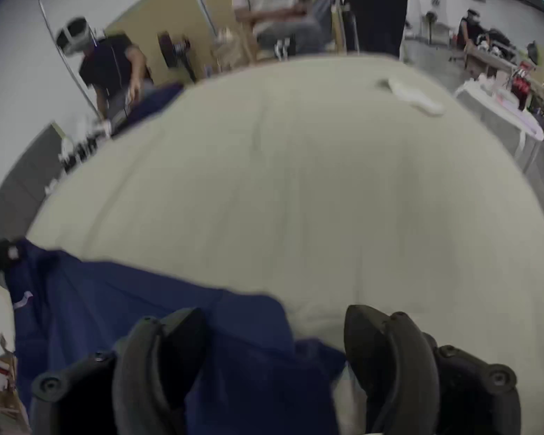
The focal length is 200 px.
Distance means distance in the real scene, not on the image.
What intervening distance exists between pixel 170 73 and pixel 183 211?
1.845 metres

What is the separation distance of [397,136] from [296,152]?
0.363 feet

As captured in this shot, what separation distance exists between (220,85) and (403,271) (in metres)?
0.584

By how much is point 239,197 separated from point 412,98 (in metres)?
0.295

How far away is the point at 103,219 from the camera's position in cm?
22.7

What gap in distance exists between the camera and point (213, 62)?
1.284m

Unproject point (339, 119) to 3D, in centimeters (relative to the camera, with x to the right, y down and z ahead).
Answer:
(8.0, -11.8, 21.1)

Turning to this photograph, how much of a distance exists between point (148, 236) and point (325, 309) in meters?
0.172

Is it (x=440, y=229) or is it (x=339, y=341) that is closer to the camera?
(x=339, y=341)

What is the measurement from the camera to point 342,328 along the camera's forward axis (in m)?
0.084

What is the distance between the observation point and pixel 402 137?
6.67 inches

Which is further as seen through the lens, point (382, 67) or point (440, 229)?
point (382, 67)

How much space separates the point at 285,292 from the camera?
0.112m

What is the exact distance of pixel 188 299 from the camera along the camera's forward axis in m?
0.100

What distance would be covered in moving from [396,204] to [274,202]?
0.094m

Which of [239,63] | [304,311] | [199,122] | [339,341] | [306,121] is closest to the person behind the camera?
[339,341]

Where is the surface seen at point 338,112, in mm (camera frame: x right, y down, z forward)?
(84, -135, 223)

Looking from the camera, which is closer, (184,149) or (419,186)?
(419,186)

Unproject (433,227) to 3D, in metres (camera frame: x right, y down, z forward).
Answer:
(0.112, 0.006, 0.109)

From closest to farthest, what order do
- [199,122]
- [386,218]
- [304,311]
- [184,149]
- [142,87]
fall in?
[304,311], [386,218], [184,149], [199,122], [142,87]

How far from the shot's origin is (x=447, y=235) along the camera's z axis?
10.2cm

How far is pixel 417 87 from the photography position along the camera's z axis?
0.239m

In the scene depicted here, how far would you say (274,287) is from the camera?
0.115 metres
